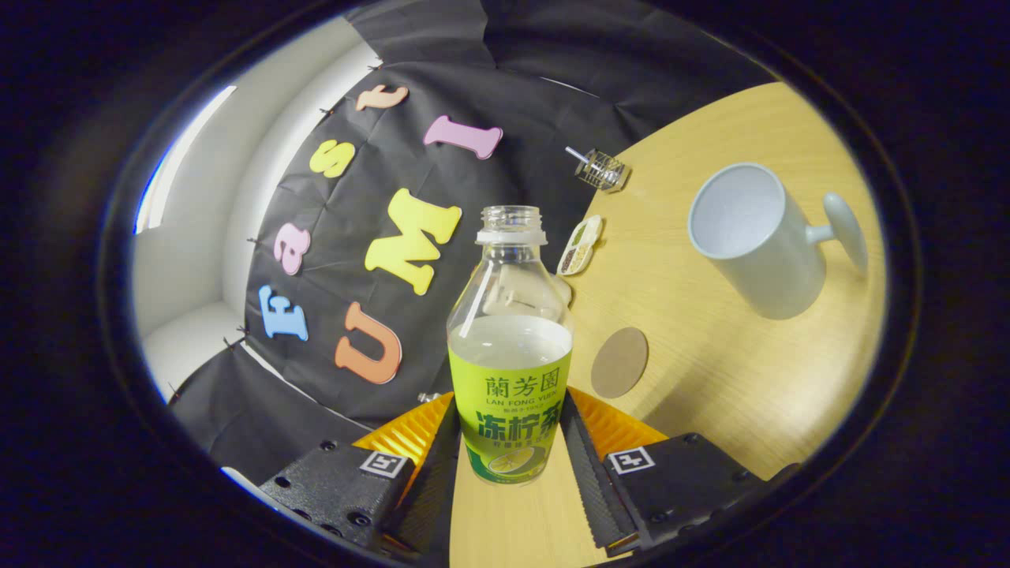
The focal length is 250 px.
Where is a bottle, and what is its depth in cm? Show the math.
Position in the image: (510, 328)
Edges: (448, 344), (572, 344)
Size in the image = 572 - 448 = 124 px
Actual size: about 5.4 cm
Distance from the camera = focal length * actual size / size in the image = 250 * 5.4 / 124 = 10.9 cm
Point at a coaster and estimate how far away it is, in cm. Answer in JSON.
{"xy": [619, 365], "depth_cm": 29.3}
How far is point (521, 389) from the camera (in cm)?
9.9
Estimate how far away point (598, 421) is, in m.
0.10
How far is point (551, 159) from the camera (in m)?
0.75
